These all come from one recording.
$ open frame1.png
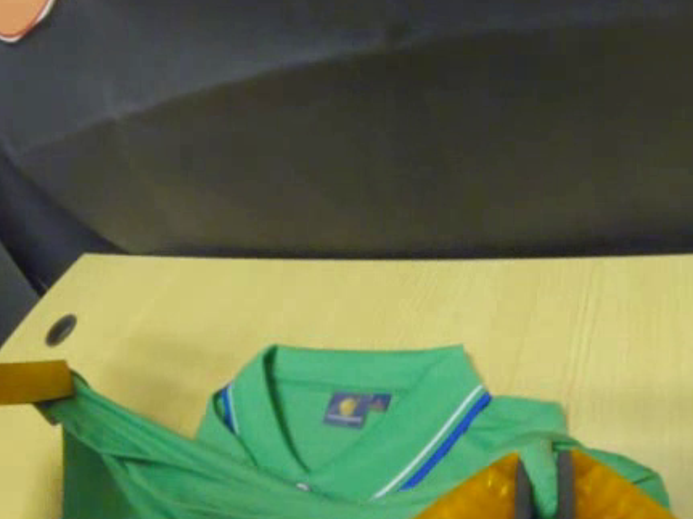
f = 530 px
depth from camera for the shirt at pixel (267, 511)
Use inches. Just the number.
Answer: 9.9
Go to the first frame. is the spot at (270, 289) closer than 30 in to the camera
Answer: Yes
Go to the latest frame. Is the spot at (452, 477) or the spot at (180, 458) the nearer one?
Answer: spot at (452, 477)
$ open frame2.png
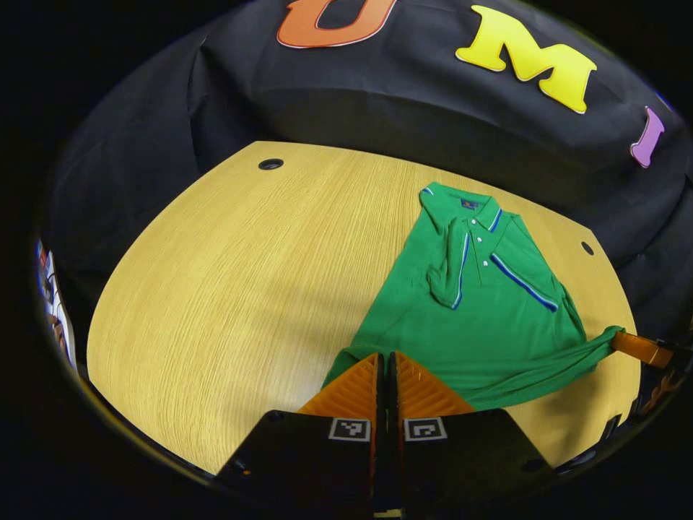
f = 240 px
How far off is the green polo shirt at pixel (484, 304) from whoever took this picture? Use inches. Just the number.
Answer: 9.5
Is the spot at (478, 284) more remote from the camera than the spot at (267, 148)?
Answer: No
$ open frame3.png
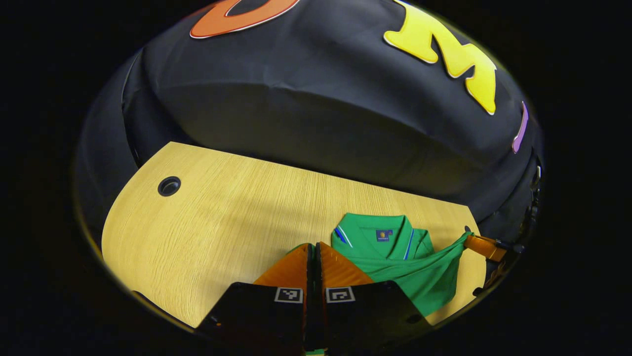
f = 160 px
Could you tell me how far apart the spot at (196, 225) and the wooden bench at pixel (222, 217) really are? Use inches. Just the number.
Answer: 1.9
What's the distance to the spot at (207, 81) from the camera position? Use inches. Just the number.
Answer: 7.2
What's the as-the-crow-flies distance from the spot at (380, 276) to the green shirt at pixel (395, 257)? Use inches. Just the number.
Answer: 1.9
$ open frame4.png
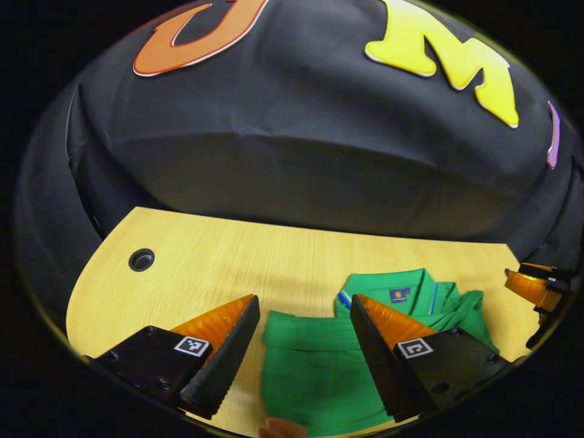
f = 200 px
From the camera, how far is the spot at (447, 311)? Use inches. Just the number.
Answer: 7.5
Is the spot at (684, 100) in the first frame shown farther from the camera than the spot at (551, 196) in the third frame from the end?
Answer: No
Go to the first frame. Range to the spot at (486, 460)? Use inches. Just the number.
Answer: 9.0
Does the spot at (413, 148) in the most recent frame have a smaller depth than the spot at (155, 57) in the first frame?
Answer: Yes
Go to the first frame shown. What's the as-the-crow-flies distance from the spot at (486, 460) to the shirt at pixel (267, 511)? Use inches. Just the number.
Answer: 4.9
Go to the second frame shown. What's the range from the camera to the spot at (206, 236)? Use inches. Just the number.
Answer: 11.9
